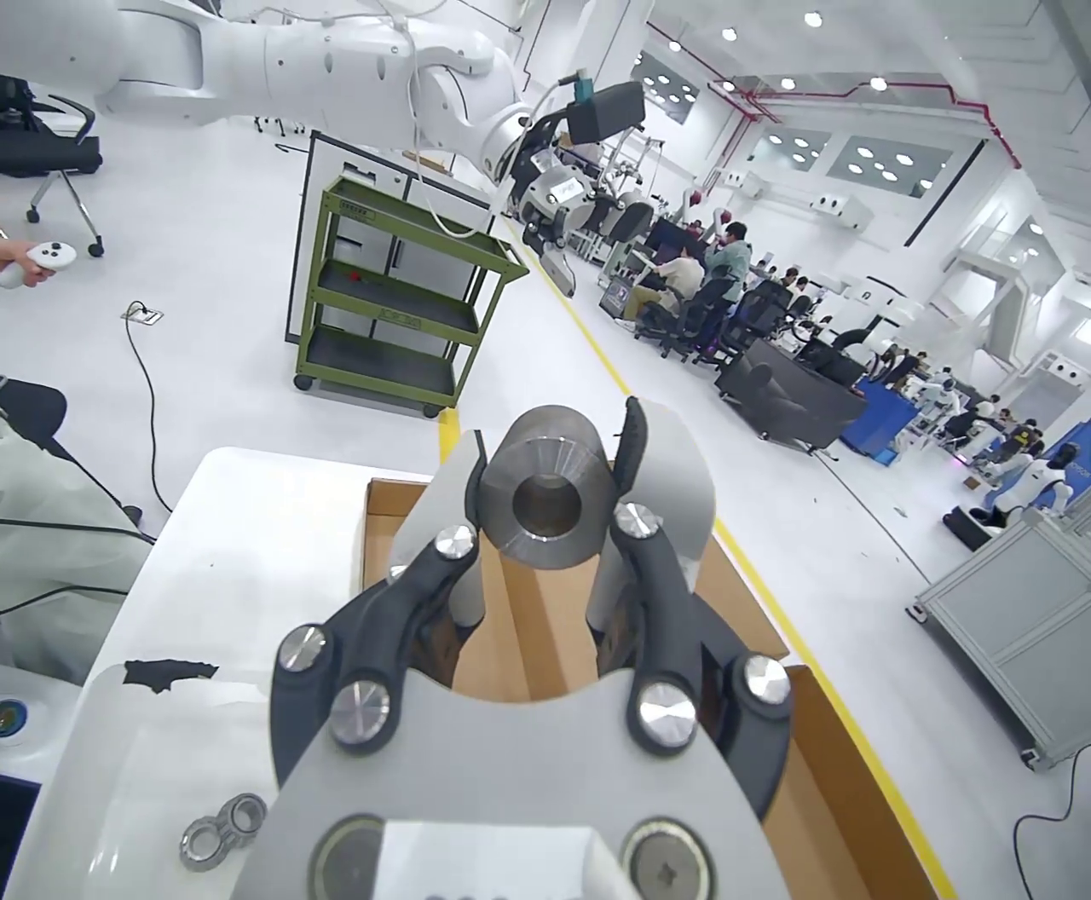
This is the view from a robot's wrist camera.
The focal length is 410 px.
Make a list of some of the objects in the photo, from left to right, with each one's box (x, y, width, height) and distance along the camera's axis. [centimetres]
white humanoid robot: [0, 0, 644, 296], 36.5 cm
metal ring: [179, 816, 52, 57], 28.0 cm
metal ring: [217, 793, 51, 54], 29.7 cm
green utility cart: [294, 177, 234, 241], 159.1 cm
cardboard box: [363, 481, 574, 419], 28.2 cm
black office chair: [634, 278, 100, 84], 359.3 cm
black office chair: [719, 280, 74, 79], 353.9 cm
white humanoid robot: [915, 377, 46, 57], 396.9 cm

